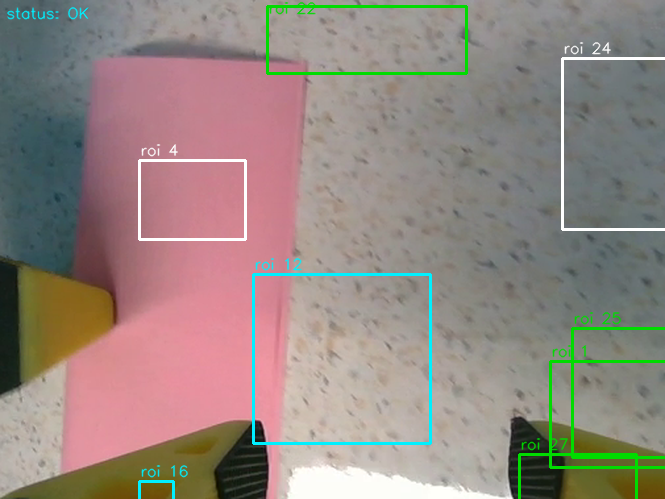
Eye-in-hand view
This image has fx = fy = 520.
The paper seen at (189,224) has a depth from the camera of 0.189 m.
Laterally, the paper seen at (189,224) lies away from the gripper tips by 0.073 m to the left.
